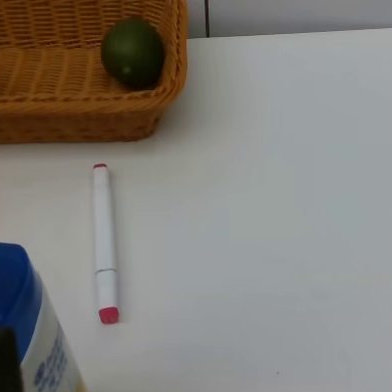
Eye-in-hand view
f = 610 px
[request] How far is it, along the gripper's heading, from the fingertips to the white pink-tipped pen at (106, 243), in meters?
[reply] 0.305 m
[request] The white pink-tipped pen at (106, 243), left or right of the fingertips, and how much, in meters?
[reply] Left: 0.087 m
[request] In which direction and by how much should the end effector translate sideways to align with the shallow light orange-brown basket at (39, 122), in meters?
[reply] Left: 0.150 m
